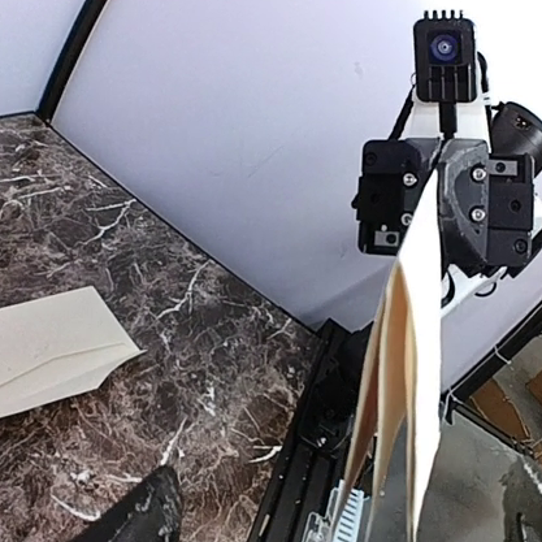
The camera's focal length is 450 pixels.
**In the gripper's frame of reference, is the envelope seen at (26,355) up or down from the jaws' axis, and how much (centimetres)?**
The gripper should go 16.3 cm down.

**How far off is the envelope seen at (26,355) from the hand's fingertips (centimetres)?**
The envelope seen at (26,355) is 43.2 cm away.

